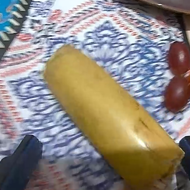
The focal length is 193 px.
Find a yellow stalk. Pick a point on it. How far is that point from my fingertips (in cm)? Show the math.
Where the fingertips would meet: at (109, 135), depth ~ 13.1 cm
Yellow stalk: at (112, 122), depth ~ 10.2 cm
Ahead = object depth - fingertip depth = 10.2 - 13.1 = -2.9 cm
Right of the fingertips ~ 0.2 cm
Down from the fingertips ~ -1.5 cm
Total distance = sqrt(ahead**2 + right**2 + down**2) = sqrt((-2.9)**2 + 0.2**2 + (-1.5)**2) = 3.3 cm
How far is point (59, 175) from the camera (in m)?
0.106
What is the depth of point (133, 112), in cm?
10.4
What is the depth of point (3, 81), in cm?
13.2
